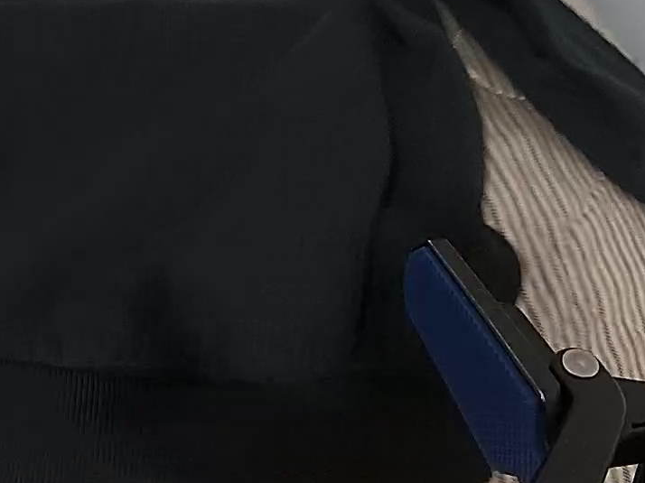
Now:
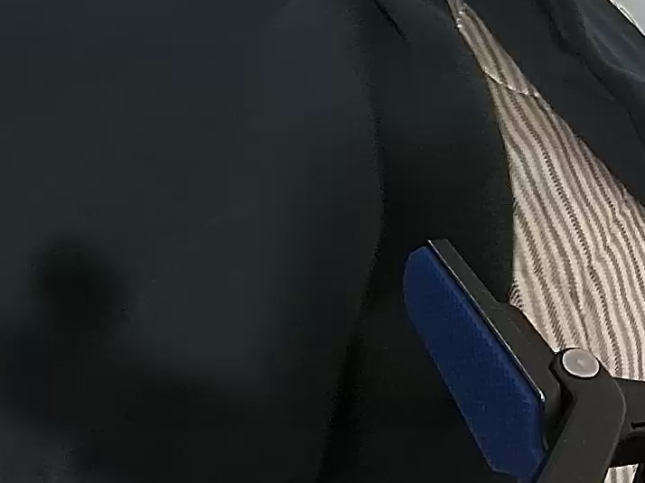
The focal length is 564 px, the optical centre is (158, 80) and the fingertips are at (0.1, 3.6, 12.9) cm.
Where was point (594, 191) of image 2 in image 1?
[572, 171]
